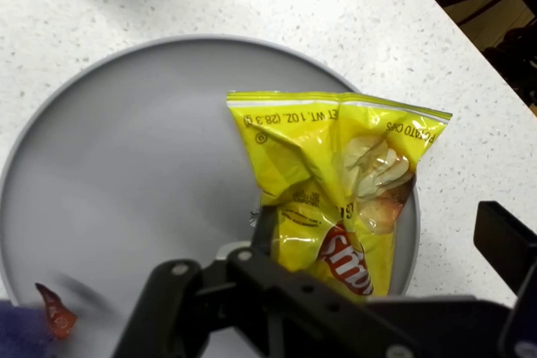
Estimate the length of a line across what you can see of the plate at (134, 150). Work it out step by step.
Real size ≈ 22.8 cm
Opposite edges: (7, 289), (288, 49)
Size in pixels = sqrt((288 - 7)^2 + (289 - 49)^2) = 370 px
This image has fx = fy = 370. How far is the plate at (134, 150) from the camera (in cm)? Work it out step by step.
Depth = focal length * real size / size in pixels = 370 * 22.8 / 370 = 22.8 cm
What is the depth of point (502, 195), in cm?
27.7
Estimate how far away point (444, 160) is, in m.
0.262
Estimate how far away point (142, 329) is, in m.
0.083
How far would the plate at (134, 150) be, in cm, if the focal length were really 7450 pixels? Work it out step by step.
Depth = focal length * real size / size in pixels = 7450 * 22.8 / 370 = 459.1 cm
